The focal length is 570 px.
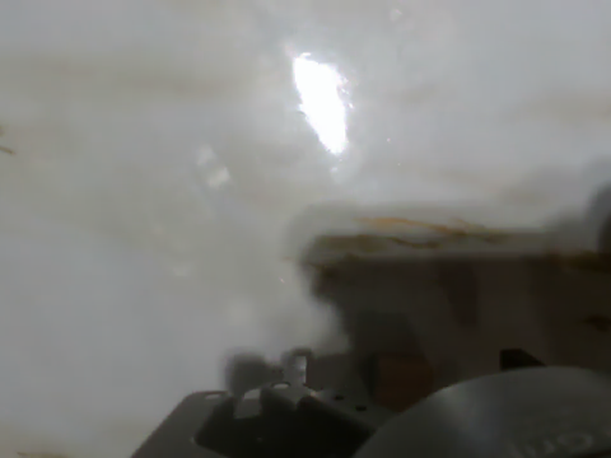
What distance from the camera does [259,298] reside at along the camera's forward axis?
0.23m

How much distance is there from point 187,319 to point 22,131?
0.324 feet

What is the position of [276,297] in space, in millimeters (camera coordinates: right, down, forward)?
(-11, 27, 229)

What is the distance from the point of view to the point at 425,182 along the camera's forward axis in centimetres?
22.3

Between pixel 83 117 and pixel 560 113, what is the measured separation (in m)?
0.18

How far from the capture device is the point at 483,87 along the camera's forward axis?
22.0cm

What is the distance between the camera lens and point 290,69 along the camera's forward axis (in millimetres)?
222

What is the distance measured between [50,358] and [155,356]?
4.3 cm

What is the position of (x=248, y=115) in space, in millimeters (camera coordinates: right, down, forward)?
(-22, -44, 224)

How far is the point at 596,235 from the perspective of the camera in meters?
0.22

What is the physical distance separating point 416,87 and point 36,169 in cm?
15.2

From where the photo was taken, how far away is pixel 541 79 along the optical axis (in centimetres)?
21.9

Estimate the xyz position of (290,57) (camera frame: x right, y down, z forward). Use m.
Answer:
(-0.006, -0.066, 0.221)

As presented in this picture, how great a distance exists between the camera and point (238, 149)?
0.23 m

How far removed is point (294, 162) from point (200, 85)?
1.84 inches

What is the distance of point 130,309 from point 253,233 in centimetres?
5.9

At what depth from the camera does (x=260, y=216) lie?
8.94 inches

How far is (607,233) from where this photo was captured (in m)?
0.22
